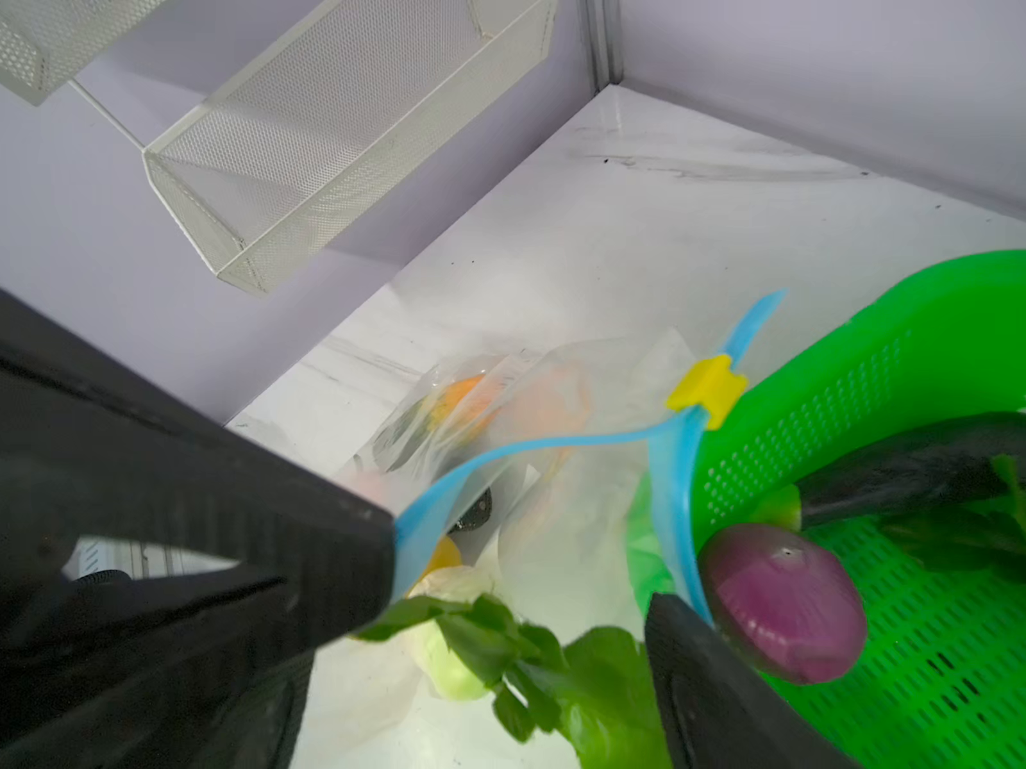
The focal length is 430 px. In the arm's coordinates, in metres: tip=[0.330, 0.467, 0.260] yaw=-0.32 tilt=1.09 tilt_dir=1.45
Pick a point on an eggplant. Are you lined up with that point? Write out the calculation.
Eggplant: at (933, 466)
Where the gripper would land if lowered vertically: (469, 618)
Error right in the image ~ 0.194 m
Error up in the image ~ 0.076 m
Image right, in the arm's axes = (cos(yaw), sin(yaw)) = (cos(-0.32), sin(-0.32)) = (0.949, -0.315)
Image up, in the arm's axes = (-sin(yaw), cos(yaw)) = (0.315, 0.949)
Move = error right * image right + error up * image up = 0.194 * (0.949, -0.315) + 0.076 * (0.315, 0.949) = (0.208, 0.011) m
Goal = tip + move = (0.330, 0.467) + (0.208, 0.011) = (0.538, 0.478) m
Length of the move = sqrt(0.208**2 + 0.011**2) = 0.208 m
Lined up (within 0.02 m)? 0.208 >= 0.02, so no
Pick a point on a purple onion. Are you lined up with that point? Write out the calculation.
Purple onion: at (782, 600)
Where the gripper would land if lowered vertically: (469, 618)
Error right in the image ~ 0.097 m
Error up in the image ~ 0.018 m
Image right, in the arm's axes = (cos(yaw), sin(yaw)) = (cos(-0.32), sin(-0.32)) = (0.949, -0.315)
Image up, in the arm's axes = (-sin(yaw), cos(yaw)) = (0.315, 0.949)
Move = error right * image right + error up * image up = 0.097 * (0.949, -0.315) + 0.018 * (0.315, 0.949) = (0.098, -0.013) m
Goal = tip + move = (0.330, 0.467) + (0.098, -0.013) = (0.428, 0.454) m
Length of the move = sqrt(0.098**2 + (-0.013)**2) = 0.099 m
Lined up (within 0.02 m)? 0.099 >= 0.02, so no
